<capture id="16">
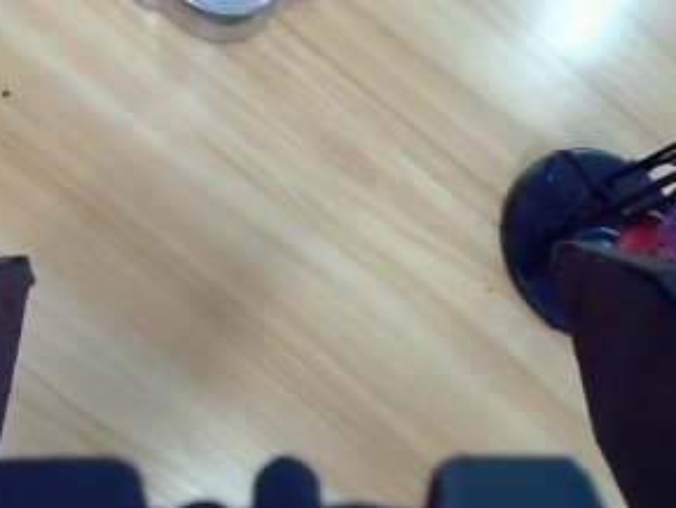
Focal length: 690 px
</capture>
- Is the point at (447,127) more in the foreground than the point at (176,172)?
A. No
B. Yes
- A.
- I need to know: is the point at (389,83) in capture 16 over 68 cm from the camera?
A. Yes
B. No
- B.
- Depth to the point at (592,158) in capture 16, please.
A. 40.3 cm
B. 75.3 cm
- A.
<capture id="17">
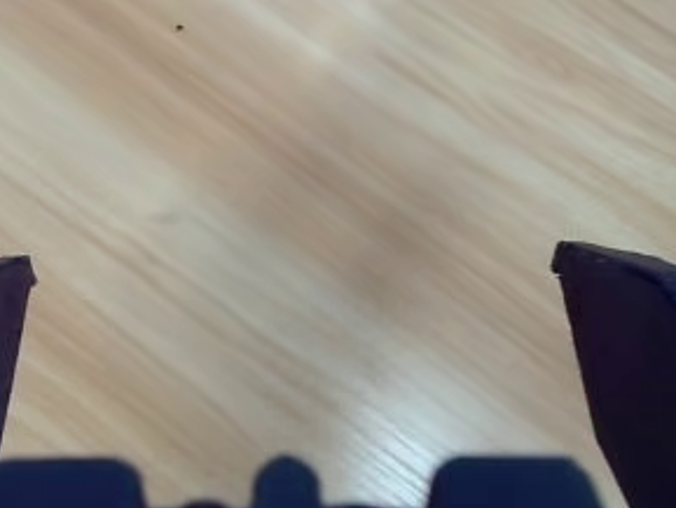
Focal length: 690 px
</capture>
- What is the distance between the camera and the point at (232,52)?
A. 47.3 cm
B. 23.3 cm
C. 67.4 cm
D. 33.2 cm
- D.
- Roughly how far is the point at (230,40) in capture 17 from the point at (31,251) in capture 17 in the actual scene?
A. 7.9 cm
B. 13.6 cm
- B.
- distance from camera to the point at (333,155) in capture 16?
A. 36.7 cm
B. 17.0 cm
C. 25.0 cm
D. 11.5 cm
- A.
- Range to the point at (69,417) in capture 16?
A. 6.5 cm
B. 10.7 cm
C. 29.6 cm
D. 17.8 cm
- C.
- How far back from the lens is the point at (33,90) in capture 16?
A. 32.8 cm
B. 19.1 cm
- A.
